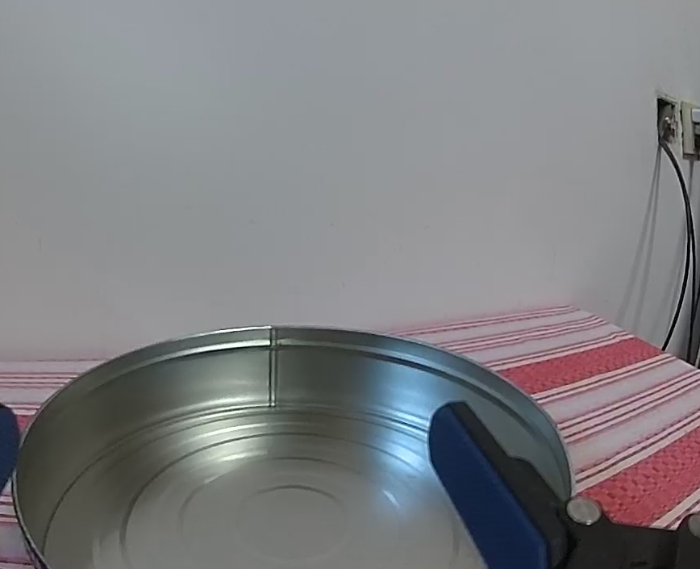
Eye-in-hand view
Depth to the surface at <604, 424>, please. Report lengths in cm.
38.7 cm

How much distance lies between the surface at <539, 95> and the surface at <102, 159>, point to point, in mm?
464 mm

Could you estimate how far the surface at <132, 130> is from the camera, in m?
0.367 m

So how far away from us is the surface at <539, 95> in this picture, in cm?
51.9 cm

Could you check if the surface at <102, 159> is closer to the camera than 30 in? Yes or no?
yes

